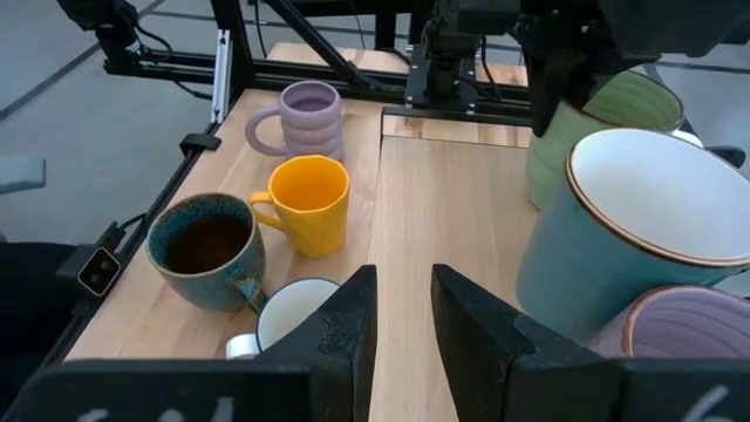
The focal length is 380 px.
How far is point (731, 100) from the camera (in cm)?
213.7
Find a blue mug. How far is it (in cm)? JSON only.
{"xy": [641, 229], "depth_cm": 17.4}
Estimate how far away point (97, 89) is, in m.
2.11
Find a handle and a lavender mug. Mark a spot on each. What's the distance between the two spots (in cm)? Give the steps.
Handle: at (272, 110), depth ≈ 50.4 cm
Lavender mug: at (308, 106), depth ≈ 54.0 cm
Offset in the image plane ≈ 4.5 cm
Depth offset = 54.0 − 50.4 = 3.6 cm
Straight-line distance = √(offset in the image plane² + depth offset²) = √(4.5² + 3.6²) = 5.8 cm
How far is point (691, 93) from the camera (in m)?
2.17
